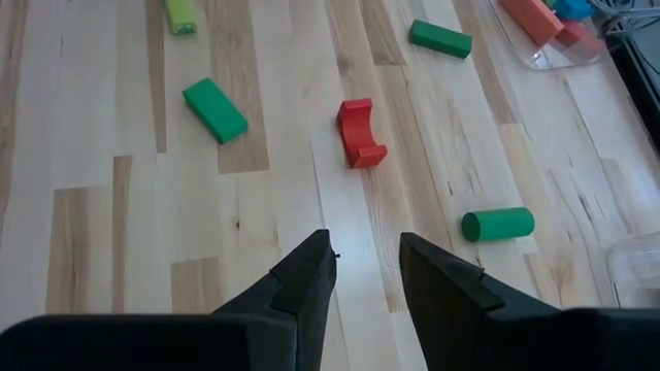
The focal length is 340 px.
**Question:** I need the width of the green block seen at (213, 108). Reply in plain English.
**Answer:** 0.031 metres

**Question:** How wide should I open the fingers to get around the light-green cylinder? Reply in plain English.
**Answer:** I'd put it at 0.027 metres.

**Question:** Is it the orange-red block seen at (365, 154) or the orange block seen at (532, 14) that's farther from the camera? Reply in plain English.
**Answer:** The orange block, by depth.

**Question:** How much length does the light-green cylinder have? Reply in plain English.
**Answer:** About 0.067 metres.

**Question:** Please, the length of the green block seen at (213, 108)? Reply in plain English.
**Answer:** Roughly 0.063 metres at its longest.

